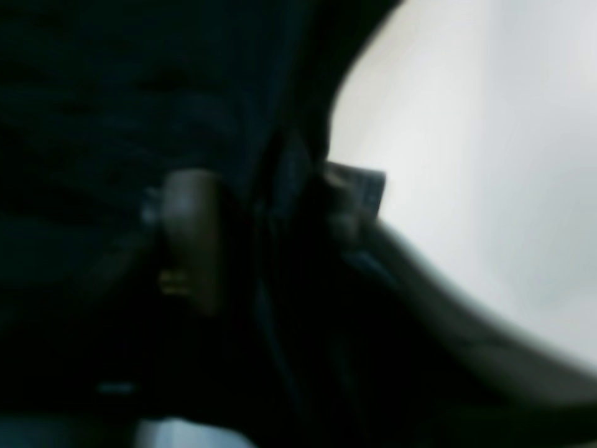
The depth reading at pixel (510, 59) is 120 mm.
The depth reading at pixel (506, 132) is 121 mm.
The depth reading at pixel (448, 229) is 121 mm.
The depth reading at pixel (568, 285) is 126 mm.
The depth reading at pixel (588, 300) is 127 mm.
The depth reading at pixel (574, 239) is 126 mm.
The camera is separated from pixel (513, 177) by 122 mm.
